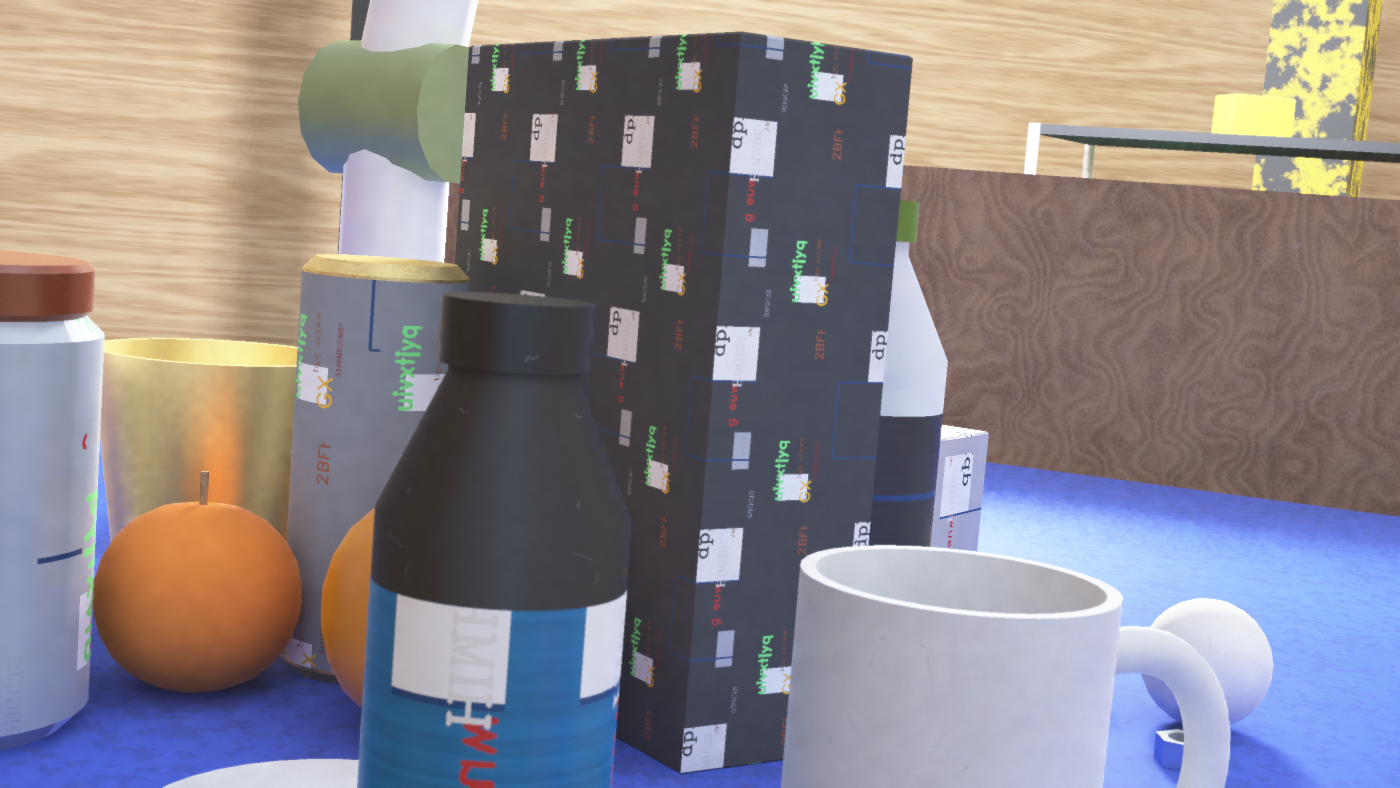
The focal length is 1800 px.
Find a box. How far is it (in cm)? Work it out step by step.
Location: (705, 328)
Edge pixels: (627, 743), (692, 34)
Size in the image = sqrt((692 - 627)^2 + (743 - 34)^2) = 712 px
Actual size ≈ 20.6 cm
Distance = focal length * actual size / size in the image = 1800 * 20.6 / 712 = 52.1 cm
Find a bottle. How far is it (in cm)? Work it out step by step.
Location: (498, 566)
Edge pixels: (373, 536), (628, 553)
Size in the image = sqrt((628 - 373)^2 + (553 - 536)^2) = 256 px
Actual size ≈ 4.9 cm
Distance = focal length * actual size / size in the image = 1800 * 4.9 / 256 = 34.5 cm
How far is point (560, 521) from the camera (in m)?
0.337
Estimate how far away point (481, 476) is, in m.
0.336
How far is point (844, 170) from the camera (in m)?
0.511
